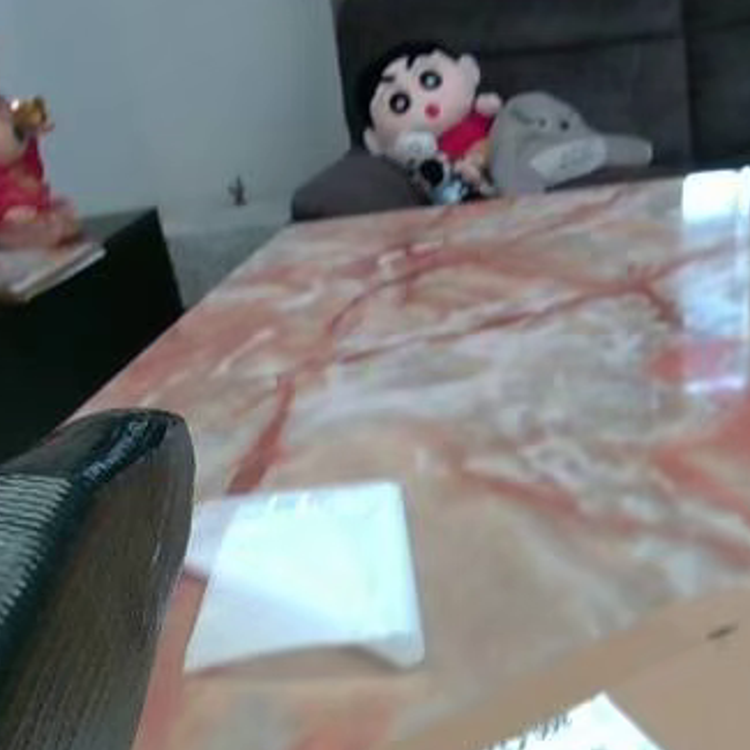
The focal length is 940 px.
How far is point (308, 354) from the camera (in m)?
0.609
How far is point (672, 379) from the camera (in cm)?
48.4
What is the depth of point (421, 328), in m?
0.614
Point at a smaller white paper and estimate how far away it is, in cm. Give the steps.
Position in the image: (308, 571)
Opposite edges: (200, 579), (413, 576)
Size in the image = √((413 - 200)² + (579 - 576)²) = 213 px
True size ≈ 8.9 cm
Distance = focal length · true size / size in the image = 940 · 8.9 / 213 = 39.3 cm
